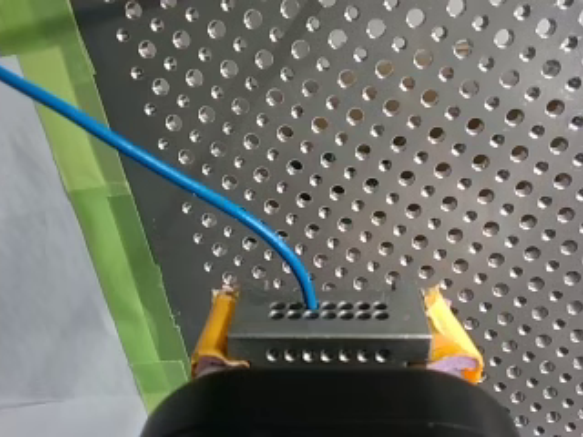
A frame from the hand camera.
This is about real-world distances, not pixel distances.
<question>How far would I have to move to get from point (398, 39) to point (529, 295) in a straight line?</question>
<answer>Around 16.7cm, point to point.</answer>
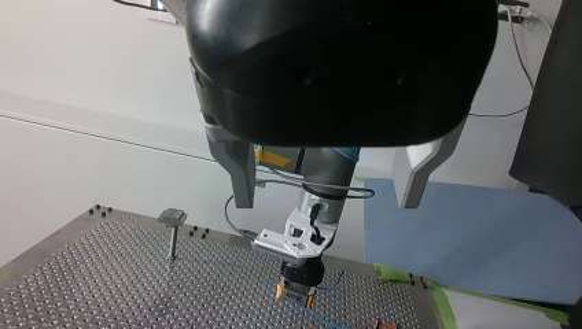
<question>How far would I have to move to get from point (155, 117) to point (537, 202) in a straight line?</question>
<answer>Around 141.3cm, point to point.</answer>
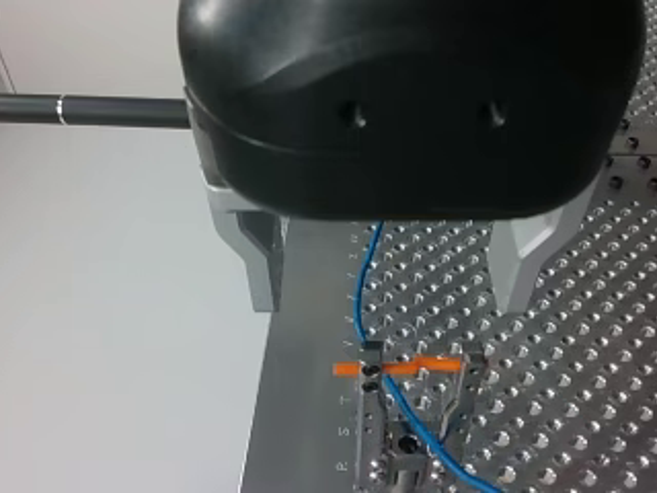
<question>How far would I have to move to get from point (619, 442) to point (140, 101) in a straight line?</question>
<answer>Around 53.4cm, point to point.</answer>
